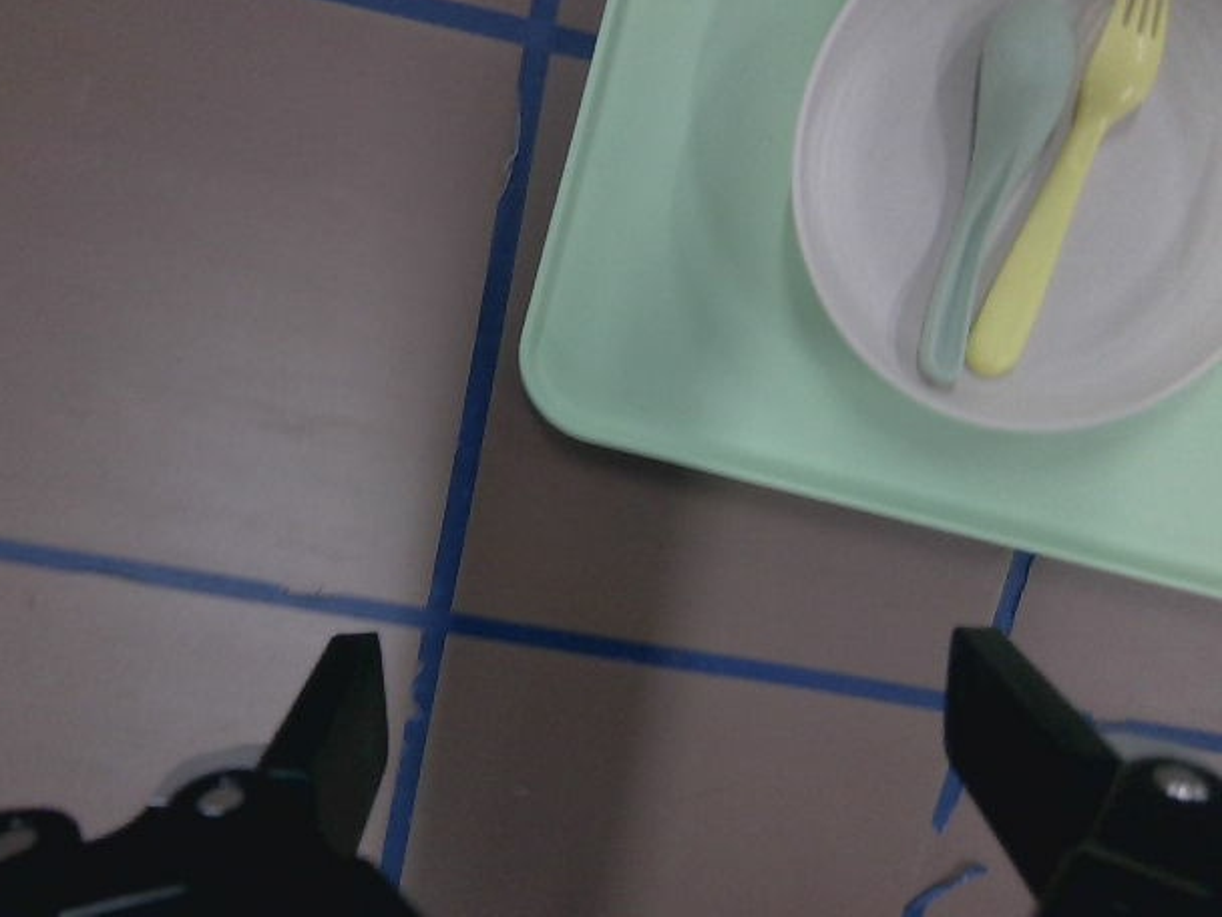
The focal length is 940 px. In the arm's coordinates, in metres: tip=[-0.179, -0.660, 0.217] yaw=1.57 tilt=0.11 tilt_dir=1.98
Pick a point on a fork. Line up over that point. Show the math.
Fork: pixel (1122, 71)
Spot straight below the gripper: (581, 442)
Offset right in the picture ≈ 0.198 m
Offset up in the picture ≈ 0.134 m
Picture right, in the arm's axes = (cos(yaw), sin(yaw)) = (cos(1.57), sin(1.57)) = (0.001, 1.000)
Picture up, in the arm's axes = (-sin(yaw), cos(yaw)) = (-1.000, 0.001)
Move = offset right × picture right + offset up × picture up = 0.198 × (0.001, 1.000) + 0.134 × (-1.000, 0.001) = (-0.134, 0.198) m
Goal = tip + move = (-0.179, -0.660) + (-0.134, 0.198) = (-0.313, -0.462) m
Distance to move = √((-0.134)² + 0.198²) = 0.239 m
Already lined up (within 0.02 m)? 0.239 ≥ 0.02, so no
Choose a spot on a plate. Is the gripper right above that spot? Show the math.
Plate: pixel (1130, 322)
Spot straight below the gripper: (581, 442)
Offset right in the picture ≈ 0.221 m
Offset up in the picture ≈ 0.042 m
Picture right, in the arm's axes = (cos(yaw), sin(yaw)) = (cos(1.57), sin(1.57)) = (0.001, 1.000)
Picture up, in the arm's axes = (-sin(yaw), cos(yaw)) = (-1.000, 0.001)
Move = offset right × picture right + offset up × picture up = 0.221 × (0.001, 1.000) + 0.042 × (-1.000, 0.001) = (-0.042, 0.221) m
Goal = tip + move = (-0.179, -0.660) + (-0.042, 0.221) = (-0.221, -0.439) m
Distance to move = √((-0.042)² + 0.221²) = 0.225 m
Lined up (within 0.02 m)? 0.225 ≥ 0.02, so no
